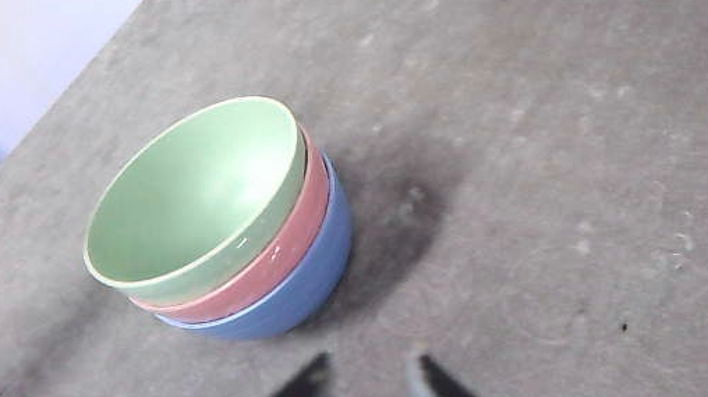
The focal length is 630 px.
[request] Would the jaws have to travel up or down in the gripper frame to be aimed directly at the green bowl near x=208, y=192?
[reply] down
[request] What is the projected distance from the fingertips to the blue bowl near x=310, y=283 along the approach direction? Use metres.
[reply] 0.218 m
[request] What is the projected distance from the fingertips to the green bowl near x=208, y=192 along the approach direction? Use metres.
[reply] 0.321 m
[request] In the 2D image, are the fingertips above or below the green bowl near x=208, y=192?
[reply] below
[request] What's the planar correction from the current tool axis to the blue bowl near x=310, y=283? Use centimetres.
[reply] 3.6 cm to the left / 8.1 cm down
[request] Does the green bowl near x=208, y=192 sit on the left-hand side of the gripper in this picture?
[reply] yes
